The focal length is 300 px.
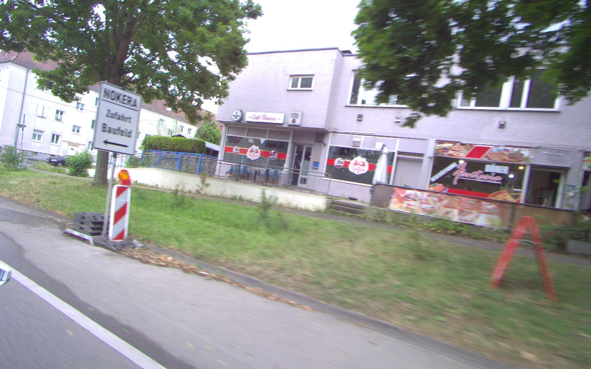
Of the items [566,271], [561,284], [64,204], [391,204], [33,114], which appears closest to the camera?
[561,284]

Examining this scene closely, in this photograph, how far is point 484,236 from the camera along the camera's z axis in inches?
356

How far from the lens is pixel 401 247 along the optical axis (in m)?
5.65

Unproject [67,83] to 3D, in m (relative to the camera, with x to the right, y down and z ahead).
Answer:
(-9.49, -4.35, 12.58)

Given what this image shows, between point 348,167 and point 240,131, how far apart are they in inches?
287

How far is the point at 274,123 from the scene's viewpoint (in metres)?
16.2

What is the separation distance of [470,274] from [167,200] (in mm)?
8538

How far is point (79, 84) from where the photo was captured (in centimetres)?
1252

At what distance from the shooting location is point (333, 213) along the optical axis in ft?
37.8

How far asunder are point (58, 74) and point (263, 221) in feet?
35.6

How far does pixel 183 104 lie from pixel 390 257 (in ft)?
39.9

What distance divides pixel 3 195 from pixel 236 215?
823 cm

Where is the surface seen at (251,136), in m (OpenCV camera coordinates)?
(-2.68, -3.25, 18.12)

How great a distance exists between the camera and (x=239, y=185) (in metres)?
13.8

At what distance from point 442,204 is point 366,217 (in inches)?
98.2

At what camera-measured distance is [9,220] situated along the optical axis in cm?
690

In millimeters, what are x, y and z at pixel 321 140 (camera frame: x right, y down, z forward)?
(1305, -2648, 16077)

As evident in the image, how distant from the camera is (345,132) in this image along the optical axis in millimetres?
14368

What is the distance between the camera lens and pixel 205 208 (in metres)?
8.56

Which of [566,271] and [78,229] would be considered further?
[78,229]

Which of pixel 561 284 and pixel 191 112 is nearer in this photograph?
pixel 561 284

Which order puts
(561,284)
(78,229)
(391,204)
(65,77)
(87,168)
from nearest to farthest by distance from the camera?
(561,284)
(78,229)
(391,204)
(65,77)
(87,168)
